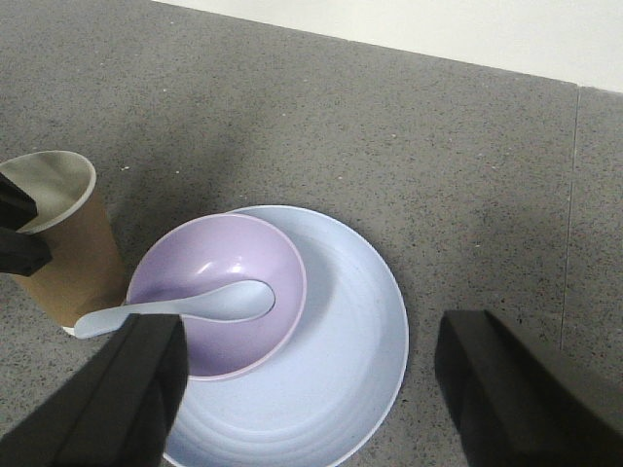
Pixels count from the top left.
From this vantage point, how far off is pixel column 169, row 149 in mm? Roughly is fine.
=> ~513 mm
So how far is the lavender bowl at column 195, row 264 from the speckled grey tabletop at column 409, row 125 in mm? Roughly is fine.
=> ~274 mm
How far back from the lens is the light blue plate at column 341, row 330 in mm? Roughly is fine.
=> ~393 mm
Distance from the pale blue spoon at column 195, row 305 to the light blue plate at column 341, row 330 in mm? Roughly is fine.
=> ~118 mm
